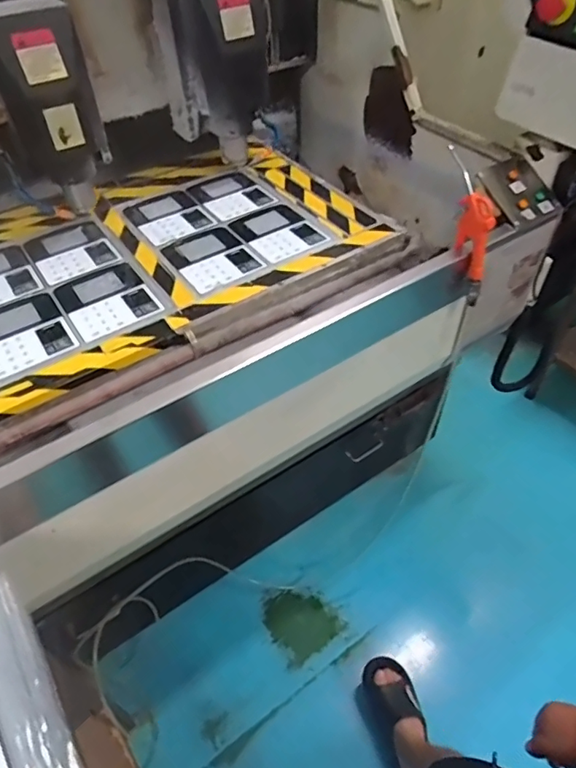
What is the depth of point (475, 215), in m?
0.863
